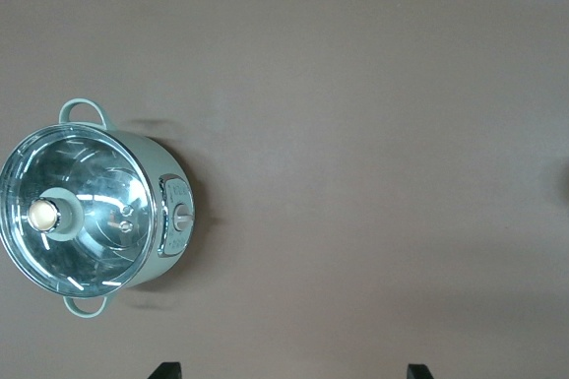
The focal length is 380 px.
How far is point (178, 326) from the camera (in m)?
0.673
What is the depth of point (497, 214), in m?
0.584
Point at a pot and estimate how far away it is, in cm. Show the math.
Position in the image: (96, 212)
Endpoints: (23, 140), (158, 275)
Size in pixels = √((158 − 23)² + (275 − 140)²) = 191 px
True size ≈ 25.9 cm
Distance = focal length × true size / size in pixels = 380 × 25.9 / 191 = 51.5 cm
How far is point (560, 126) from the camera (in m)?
0.557
